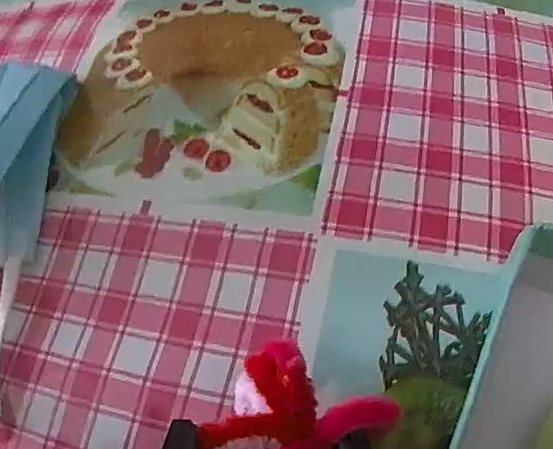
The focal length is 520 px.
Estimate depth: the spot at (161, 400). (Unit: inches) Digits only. 5.6
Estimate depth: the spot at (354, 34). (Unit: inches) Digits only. 8.1
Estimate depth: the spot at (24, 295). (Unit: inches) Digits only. 6.6
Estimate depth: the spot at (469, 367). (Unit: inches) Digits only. 5.4
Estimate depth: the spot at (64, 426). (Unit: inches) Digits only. 5.6
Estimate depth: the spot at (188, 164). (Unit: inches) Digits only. 7.3
